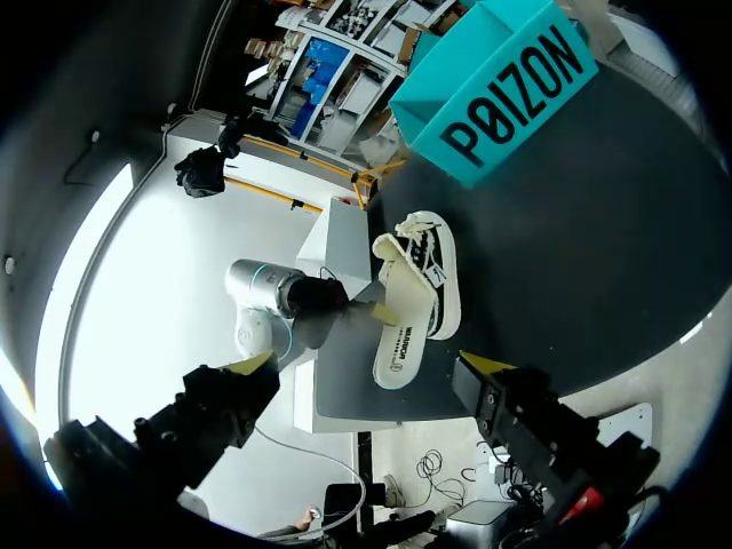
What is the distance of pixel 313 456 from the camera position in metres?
1.342

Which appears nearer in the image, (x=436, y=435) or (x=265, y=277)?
(x=265, y=277)

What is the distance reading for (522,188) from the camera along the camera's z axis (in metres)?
0.308

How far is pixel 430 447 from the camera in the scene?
1.107 meters

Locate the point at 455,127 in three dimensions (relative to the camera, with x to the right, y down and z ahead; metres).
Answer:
(0.135, -0.224, 0.306)

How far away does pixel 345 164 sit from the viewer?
8.077ft

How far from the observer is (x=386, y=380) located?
0.294 metres

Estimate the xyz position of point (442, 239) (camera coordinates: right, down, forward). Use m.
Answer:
(0.132, -0.058, 0.415)

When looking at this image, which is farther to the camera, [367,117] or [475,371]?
[367,117]

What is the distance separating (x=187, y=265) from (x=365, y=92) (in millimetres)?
2112

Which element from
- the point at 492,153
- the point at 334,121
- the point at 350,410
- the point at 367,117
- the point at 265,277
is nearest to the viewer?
the point at 492,153

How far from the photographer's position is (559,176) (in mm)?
246

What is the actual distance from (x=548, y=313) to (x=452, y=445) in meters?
1.183

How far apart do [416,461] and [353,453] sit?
0.583 meters

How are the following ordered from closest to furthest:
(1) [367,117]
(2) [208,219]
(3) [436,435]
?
(3) [436,435] < (2) [208,219] < (1) [367,117]

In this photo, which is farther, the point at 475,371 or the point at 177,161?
the point at 177,161

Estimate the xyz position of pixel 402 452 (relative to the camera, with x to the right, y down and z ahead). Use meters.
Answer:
(0.226, 1.214, 1.277)

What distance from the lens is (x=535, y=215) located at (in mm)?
280

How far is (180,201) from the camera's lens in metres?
1.640

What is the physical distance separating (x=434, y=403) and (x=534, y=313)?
0.223m

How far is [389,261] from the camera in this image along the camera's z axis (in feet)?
1.340

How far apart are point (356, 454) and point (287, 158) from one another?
2.764 m

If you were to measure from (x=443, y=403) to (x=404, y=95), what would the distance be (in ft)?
2.208
